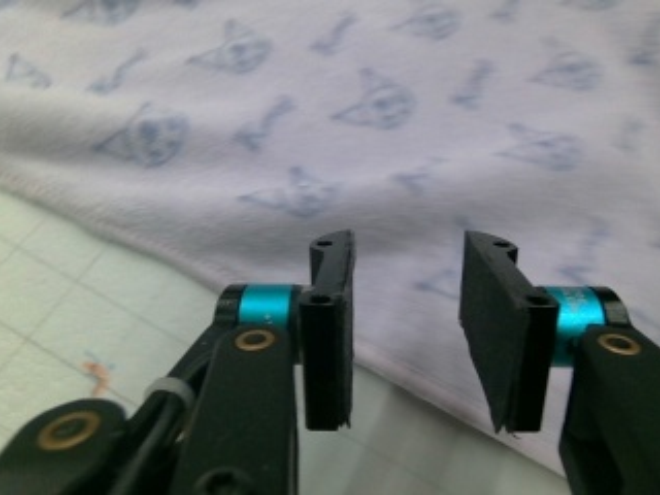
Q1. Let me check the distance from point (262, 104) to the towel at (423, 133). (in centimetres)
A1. Looks like 6.0 cm.

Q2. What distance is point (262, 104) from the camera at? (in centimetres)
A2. That's 16.8 cm.

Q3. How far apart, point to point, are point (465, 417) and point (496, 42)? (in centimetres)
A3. That's roughly 14.9 cm.

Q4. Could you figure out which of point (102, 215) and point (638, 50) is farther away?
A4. Point (638, 50) is farther.

